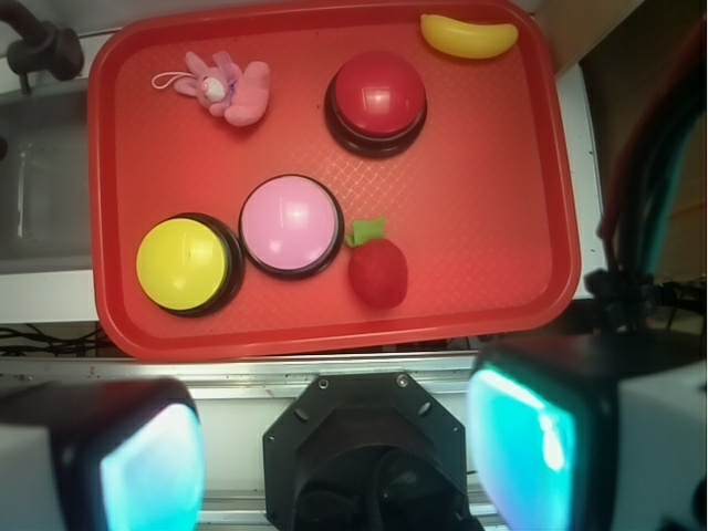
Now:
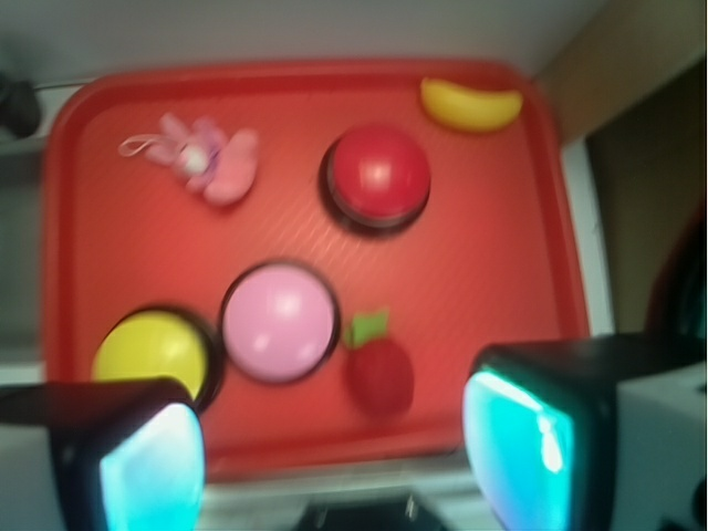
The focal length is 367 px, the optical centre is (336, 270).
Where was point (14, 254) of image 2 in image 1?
[65, 177]
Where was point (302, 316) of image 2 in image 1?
[309, 220]
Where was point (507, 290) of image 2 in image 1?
[499, 205]
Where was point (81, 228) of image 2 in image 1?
[121, 153]
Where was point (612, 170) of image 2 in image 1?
[606, 96]
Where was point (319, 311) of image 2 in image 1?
[324, 217]
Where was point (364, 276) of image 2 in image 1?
[366, 190]
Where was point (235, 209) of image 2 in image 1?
[251, 133]
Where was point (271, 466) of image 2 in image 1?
[284, 350]
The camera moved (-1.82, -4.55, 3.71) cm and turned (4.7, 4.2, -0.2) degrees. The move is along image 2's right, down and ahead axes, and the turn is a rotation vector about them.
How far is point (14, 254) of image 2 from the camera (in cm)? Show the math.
In image 1: (65, 177)
Lens distortion: too large to triangulate
Depth ≈ 24.7 cm
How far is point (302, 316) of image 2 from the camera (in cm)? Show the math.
In image 1: (309, 220)
Lens distortion: small
Without the rotation = (309, 220) rotated by (-4.7, -4.2, 0.2) degrees = (282, 250)
Disparity in y = 250 - 316 = -66 px
Pixels from centre = 250 - 270 = -20 px
Depth = (focal length * move down - pixels from centre * move ahead) / disparity = (367 * (-4.55) - (-20) * 3.71) / (-66) = (-1669.85 - (-74.2)) / (-66) = -1595.65 / (-66) = 24.2 cm
